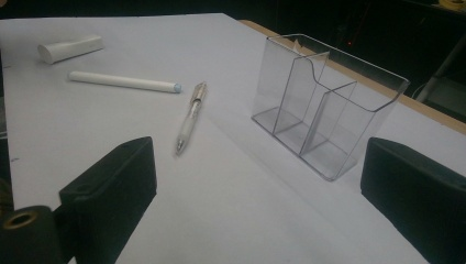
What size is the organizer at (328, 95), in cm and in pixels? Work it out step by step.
Real size: about 13.0 cm
Edges: (262, 61), (372, 133)
Apparent size = sqrt((372 - 262)^2 + (133 - 61)^2) = 131 px
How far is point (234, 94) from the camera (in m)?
0.35
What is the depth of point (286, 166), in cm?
24.8
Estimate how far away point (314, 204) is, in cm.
21.5
